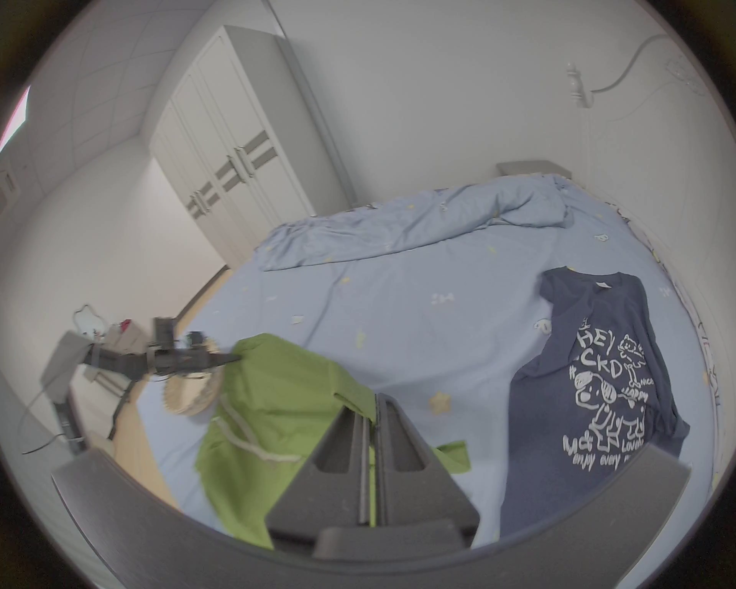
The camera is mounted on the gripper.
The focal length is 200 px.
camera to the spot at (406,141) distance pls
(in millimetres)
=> 1169 mm
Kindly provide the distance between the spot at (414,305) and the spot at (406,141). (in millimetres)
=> 1332 mm
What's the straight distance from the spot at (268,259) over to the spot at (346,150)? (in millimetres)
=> 1072 mm
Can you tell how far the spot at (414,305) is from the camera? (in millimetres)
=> 442 mm
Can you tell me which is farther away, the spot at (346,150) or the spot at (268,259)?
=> The spot at (346,150)
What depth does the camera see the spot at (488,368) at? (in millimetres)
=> 284 mm
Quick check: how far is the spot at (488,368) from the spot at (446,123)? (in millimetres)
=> 1479 mm
